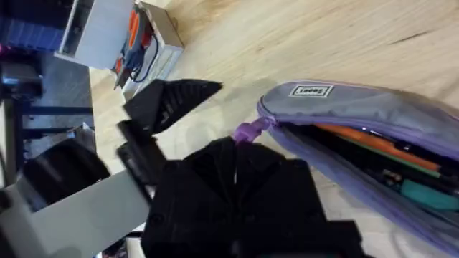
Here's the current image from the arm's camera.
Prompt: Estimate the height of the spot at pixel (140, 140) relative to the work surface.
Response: approx. 16.3 cm

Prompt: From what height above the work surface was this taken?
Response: approx. 29.3 cm

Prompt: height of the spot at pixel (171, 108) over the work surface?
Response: approx. 13.7 cm

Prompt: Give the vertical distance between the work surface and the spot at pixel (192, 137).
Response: approx. 0.0 cm

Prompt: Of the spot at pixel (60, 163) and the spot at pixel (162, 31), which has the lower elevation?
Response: the spot at pixel (162, 31)

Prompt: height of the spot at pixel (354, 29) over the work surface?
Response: approx. 0.0 cm

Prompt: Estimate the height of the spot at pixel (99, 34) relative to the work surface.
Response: approx. 9.4 cm

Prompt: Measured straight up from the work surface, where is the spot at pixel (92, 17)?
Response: approx. 11.5 cm

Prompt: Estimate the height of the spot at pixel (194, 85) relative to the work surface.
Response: approx. 12.2 cm

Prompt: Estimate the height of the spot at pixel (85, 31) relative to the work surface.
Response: approx. 11.8 cm

